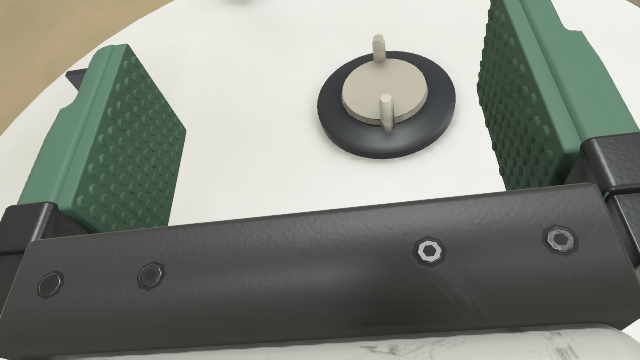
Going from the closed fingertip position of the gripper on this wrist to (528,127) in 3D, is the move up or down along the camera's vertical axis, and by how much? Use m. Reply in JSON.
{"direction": "down", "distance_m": 0.022}

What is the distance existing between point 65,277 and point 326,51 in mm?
592

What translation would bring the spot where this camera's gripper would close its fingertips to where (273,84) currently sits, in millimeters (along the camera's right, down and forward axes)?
(-63, -100, 482)

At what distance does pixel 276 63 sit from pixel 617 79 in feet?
1.412

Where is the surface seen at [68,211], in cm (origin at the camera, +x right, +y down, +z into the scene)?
(-5.2, 0.7, 9.1)

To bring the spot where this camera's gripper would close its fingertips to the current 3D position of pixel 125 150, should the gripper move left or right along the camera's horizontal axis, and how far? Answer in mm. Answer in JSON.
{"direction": "left", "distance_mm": 48}

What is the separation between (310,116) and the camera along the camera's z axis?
564 millimetres

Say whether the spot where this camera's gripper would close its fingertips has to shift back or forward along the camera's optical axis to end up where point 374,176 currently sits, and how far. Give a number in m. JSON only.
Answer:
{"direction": "forward", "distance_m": 0.369}

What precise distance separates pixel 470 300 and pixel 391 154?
0.447m

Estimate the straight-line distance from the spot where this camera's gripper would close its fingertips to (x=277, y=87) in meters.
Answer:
0.490

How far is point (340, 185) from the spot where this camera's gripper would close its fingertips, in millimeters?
374

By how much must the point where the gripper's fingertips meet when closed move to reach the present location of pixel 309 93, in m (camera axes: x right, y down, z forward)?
(-0.012, -0.083, 0.460)

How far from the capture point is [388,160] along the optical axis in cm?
50.5

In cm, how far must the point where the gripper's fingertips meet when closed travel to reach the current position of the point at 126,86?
5.1

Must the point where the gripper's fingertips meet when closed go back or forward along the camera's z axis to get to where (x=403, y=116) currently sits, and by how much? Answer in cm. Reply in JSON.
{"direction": "forward", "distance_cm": 37.7}

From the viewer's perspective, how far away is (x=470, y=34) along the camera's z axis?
59.4 centimetres

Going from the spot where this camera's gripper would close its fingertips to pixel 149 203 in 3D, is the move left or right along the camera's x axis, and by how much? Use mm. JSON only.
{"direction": "left", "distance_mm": 45}

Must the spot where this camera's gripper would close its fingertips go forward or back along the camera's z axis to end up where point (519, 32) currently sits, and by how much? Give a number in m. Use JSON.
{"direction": "back", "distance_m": 0.034}

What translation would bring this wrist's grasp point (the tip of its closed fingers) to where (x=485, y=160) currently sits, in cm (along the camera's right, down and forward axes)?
(18.4, 1.1, 35.5)

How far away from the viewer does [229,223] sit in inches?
2.84
